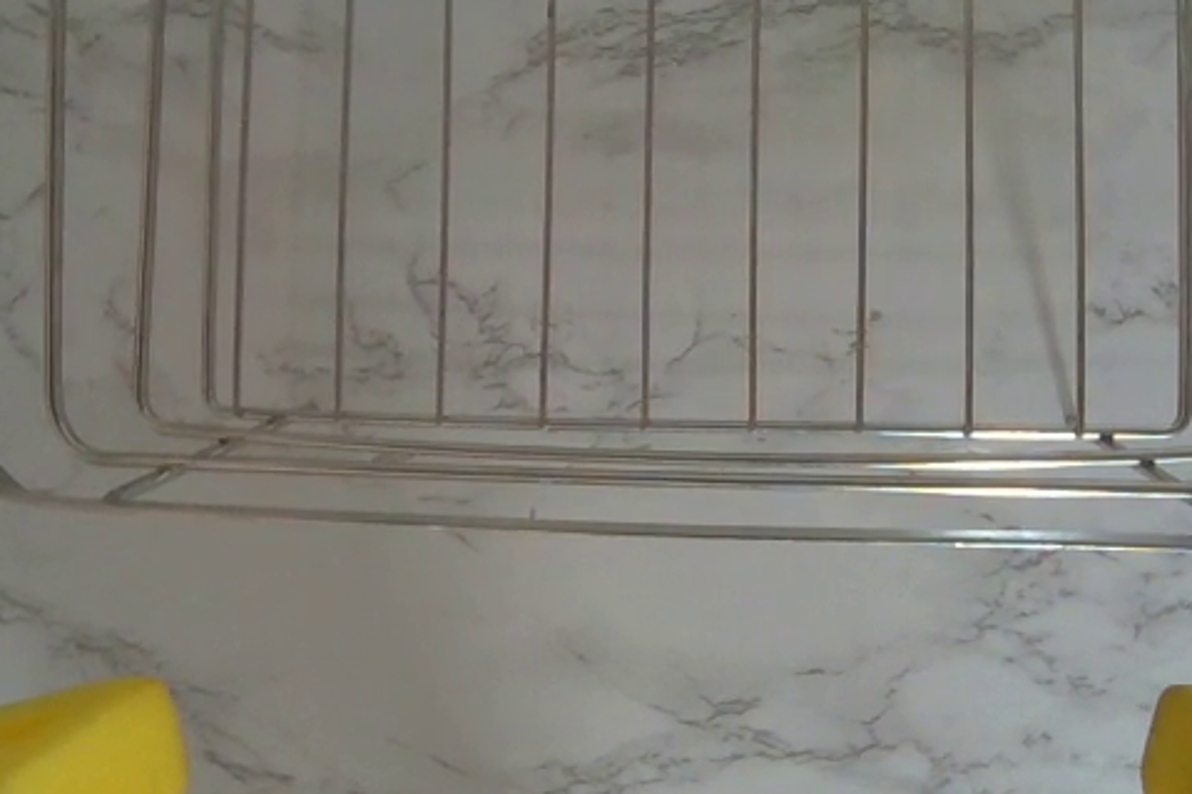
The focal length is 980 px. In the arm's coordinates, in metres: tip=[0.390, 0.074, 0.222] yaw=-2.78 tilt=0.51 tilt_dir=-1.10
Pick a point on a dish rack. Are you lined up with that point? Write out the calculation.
Dish rack: at (633, 252)
Spot straight below the gripper: (708, 527)
Error right in the image ≈ -0.024 m
Error up in the image ≈ 0.085 m
Image right, in the arm's axes = (cos(yaw), sin(yaw)) = (cos(-2.78), sin(-2.78)) = (-0.935, -0.354)
Image up, in the arm's axes = (-sin(yaw), cos(yaw)) = (0.354, -0.935)
Move = error right × image right + error up × image up = -0.024 × (-0.935, -0.354) + 0.085 × (0.354, -0.935) = (0.053, -0.071) m
Target = tip + move = (0.390, 0.074) + (0.053, -0.071) = (0.443, 0.003) m
Distance to move = √(0.053² + (-0.071)²) = 0.089 m
Lined up (within 0.02 m)? 0.089 ≥ 0.02, so no
